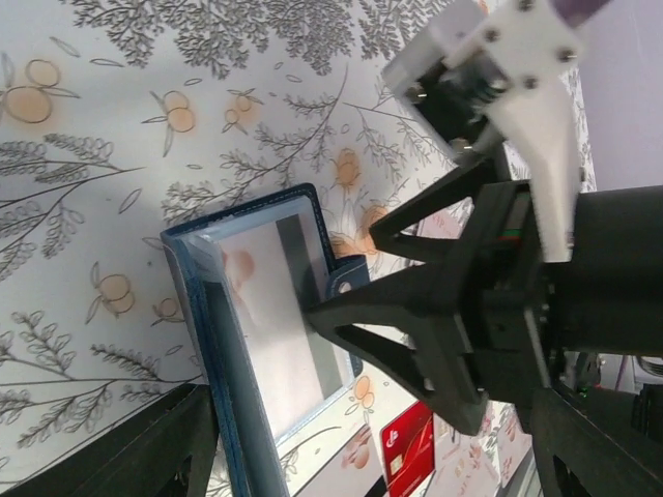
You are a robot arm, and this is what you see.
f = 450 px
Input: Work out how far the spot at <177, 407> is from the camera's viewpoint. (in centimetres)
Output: Maybe 8.2 centimetres.
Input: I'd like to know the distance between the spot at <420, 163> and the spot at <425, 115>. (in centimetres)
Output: 16.8 centimetres or so.
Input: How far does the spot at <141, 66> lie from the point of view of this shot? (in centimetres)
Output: Close to 16.2 centimetres.
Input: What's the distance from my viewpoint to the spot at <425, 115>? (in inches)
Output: Roughly 4.8 inches.
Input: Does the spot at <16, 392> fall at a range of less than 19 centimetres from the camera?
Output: Yes
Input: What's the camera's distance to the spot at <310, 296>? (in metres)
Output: 0.211 metres or so.
